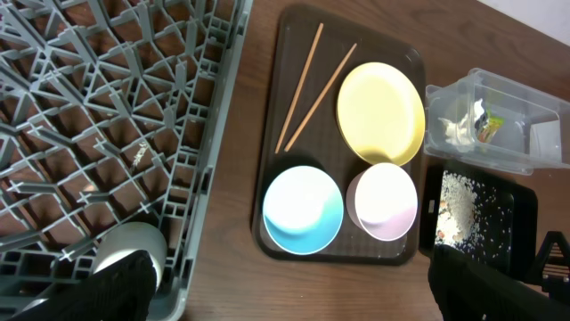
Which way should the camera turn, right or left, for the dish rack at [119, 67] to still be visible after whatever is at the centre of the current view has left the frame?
Left.
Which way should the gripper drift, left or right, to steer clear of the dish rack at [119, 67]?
Right.
